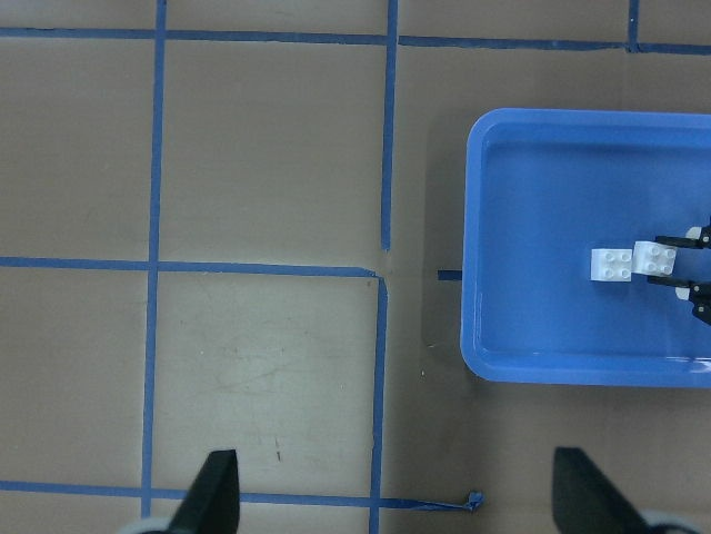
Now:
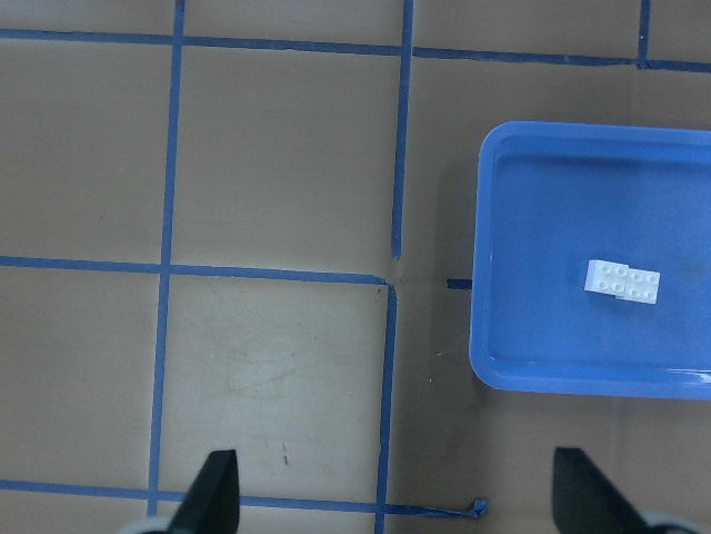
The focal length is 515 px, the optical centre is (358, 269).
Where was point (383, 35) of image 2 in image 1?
[368, 23]
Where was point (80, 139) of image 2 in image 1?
[65, 137]
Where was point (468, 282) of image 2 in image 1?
[458, 273]
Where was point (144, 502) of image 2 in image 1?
[138, 500]
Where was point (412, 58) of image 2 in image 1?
[398, 47]
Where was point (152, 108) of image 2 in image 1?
[137, 104]
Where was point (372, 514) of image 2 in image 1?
[367, 508]
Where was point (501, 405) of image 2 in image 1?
[495, 396]
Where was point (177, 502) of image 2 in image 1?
[170, 500]
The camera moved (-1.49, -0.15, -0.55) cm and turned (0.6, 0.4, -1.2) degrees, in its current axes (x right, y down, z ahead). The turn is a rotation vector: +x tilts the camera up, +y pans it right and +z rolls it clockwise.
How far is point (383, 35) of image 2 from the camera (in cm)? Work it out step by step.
In image 1: (368, 23)
Lens distortion: small
With the camera's turn undone = (368, 23) rotated by (-0.6, -0.4, 1.2) degrees = (369, 30)
Shift in x = 369 - 383 = -14 px
Pixels from centre = 369 - 358 = 11 px
Depth = (focal length × move right - pixels from centre × move ahead) / shift = (515 × (-1.49) - 11 × (-0.55)) / (-14) = (-767.35 - (-6.05)) / (-14) = -761.3 / (-14) = 54.4 cm
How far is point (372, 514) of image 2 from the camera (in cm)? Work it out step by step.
In image 1: (367, 508)
Lens distortion: small
With the camera's turn undone = (367, 508) rotated by (-0.6, -0.4, 1.2) degrees = (358, 515)
Shift in x = 358 - 372 = -14 px
Pixels from centre = 358 - 358 = 0 px
Depth = (focal length × move right - pixels from centre × move ahead) / shift = (515 × (-1.49) - 0 × (-0.55)) / (-14) = (-767.35 - 0) / (-14) = -767.35 / (-14) = 54.8 cm
